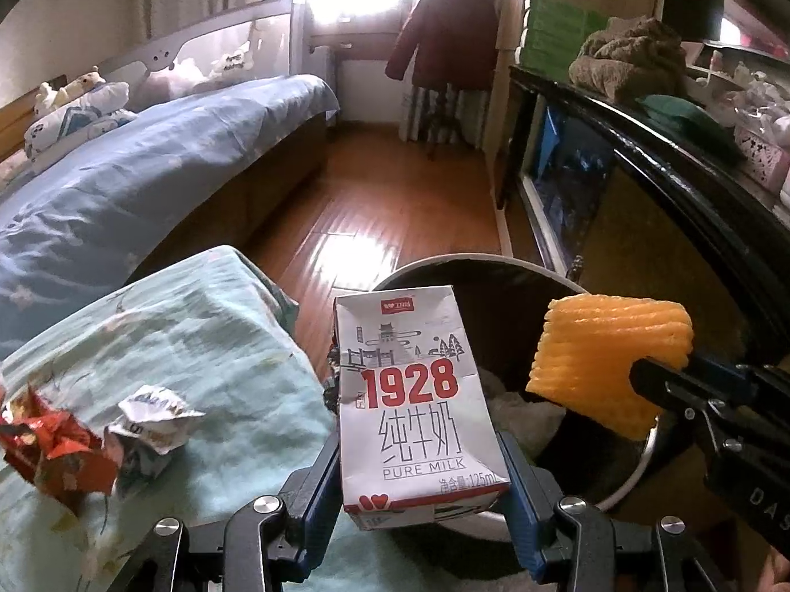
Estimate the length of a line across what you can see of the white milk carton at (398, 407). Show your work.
Real size ≈ 4.5 cm
Opposite edges: (339, 415), (483, 397)
Size in the image = √((483 − 339)² + (415 − 397)²) = 145 px
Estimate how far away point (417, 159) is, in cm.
176.9
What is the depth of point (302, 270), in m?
1.056
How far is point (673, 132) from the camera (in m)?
0.396
